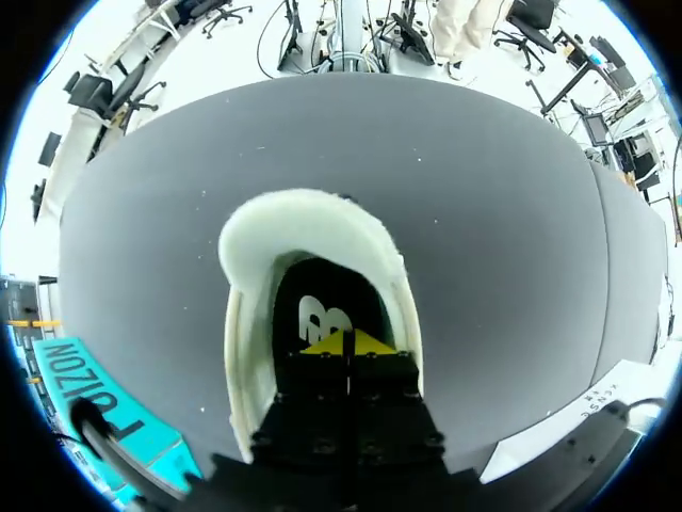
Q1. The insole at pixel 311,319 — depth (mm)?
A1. Depth: 117 mm.

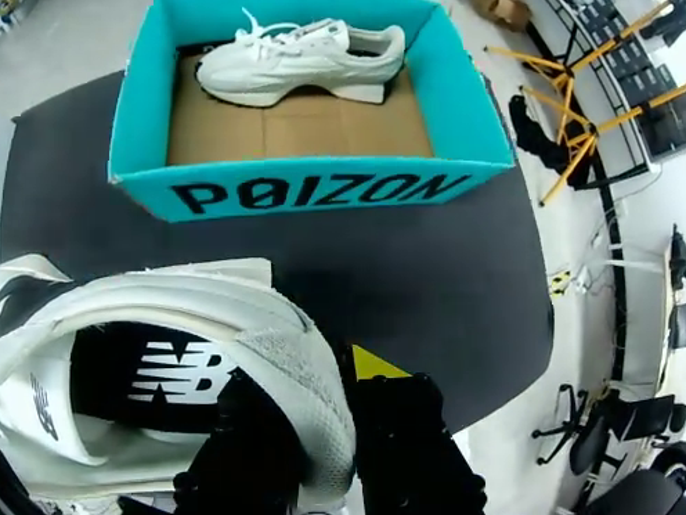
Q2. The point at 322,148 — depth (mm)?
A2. Depth: 384 mm.

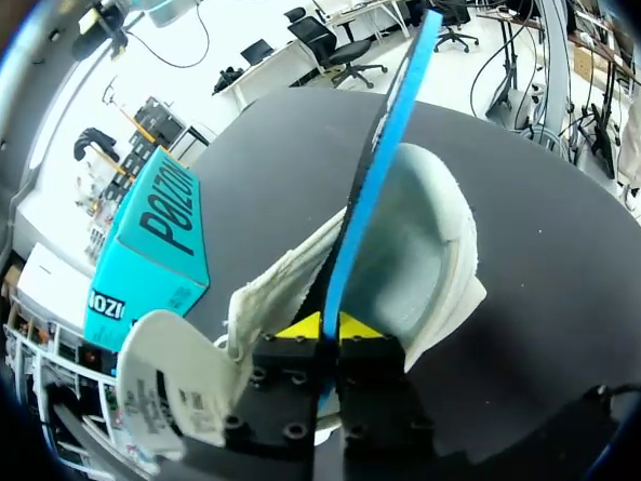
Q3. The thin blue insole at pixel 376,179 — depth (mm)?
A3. Depth: 67 mm.

